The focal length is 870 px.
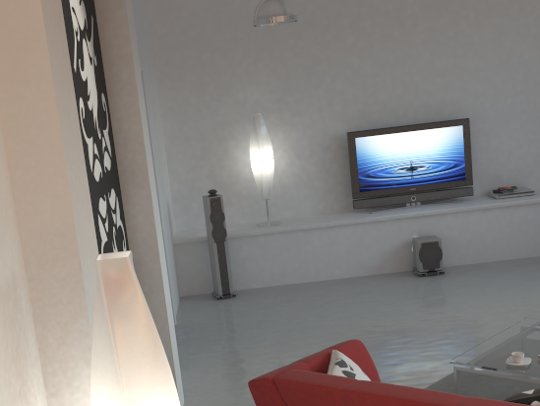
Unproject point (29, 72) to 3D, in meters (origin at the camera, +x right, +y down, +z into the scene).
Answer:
(-0.81, -0.44, 2.94)

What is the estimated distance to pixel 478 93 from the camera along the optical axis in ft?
33.4

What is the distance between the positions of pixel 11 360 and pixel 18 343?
11cm

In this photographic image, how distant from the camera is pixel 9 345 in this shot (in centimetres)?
271

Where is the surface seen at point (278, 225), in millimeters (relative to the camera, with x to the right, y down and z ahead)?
(97, 251, 9816)

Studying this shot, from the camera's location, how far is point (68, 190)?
118 inches

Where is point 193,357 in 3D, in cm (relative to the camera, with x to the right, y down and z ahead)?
(-66, 133, 745)

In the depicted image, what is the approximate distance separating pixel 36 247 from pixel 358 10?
7.53m

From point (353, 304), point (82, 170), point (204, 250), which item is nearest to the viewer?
point (82, 170)

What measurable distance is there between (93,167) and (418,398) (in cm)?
214

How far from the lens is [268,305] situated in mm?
8907

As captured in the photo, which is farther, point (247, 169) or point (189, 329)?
point (247, 169)

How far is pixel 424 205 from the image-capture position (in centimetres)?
1003

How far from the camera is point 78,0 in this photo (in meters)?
4.99

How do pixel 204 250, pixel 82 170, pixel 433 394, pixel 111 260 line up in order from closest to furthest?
pixel 111 260, pixel 82 170, pixel 433 394, pixel 204 250

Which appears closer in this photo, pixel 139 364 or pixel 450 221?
pixel 139 364

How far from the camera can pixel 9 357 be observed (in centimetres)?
269

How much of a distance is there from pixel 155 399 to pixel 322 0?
7749 mm

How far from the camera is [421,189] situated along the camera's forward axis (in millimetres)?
10035

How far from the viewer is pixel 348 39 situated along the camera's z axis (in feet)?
32.8

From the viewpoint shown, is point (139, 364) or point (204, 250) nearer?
point (139, 364)

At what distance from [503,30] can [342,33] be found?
1786 millimetres

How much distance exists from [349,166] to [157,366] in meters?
7.56
